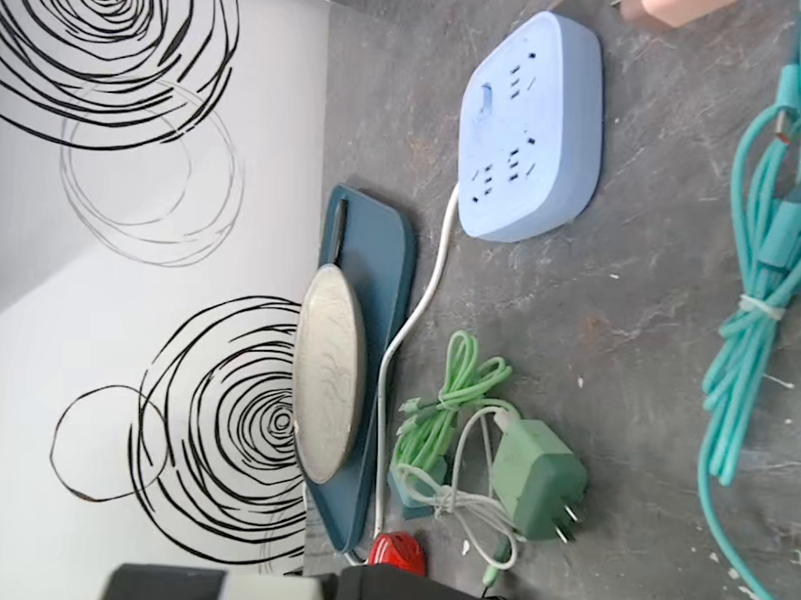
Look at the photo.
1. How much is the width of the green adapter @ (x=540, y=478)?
Roughly 2.0 inches.
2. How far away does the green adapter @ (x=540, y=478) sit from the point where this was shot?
Roughly 11.2 inches.
